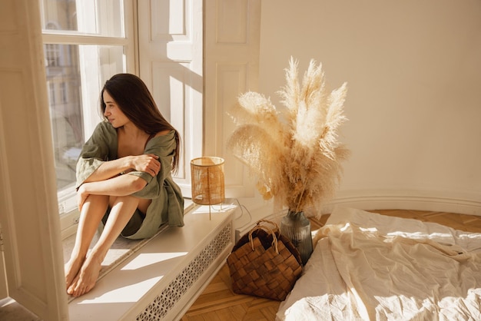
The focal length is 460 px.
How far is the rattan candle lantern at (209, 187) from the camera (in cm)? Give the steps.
Endpoints: (208, 156), (209, 219)
Real size ≈ 36.5 cm
Size in pixels = √((209 − 208)² + (219 − 156)²) = 63 px
Depth = focal length × real size ÷ size in pixels = 460 × 36.5 ÷ 63 = 266.5 cm
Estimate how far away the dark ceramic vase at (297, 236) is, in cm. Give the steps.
Endpoints: (284, 216), (311, 255)
Real size ≈ 28.0 cm
Size in pixels = √((311 − 284)² + (255 − 216)²) = 47 px
Depth = focal length × real size ÷ size in pixels = 460 × 28.0 ÷ 47 = 274.0 cm
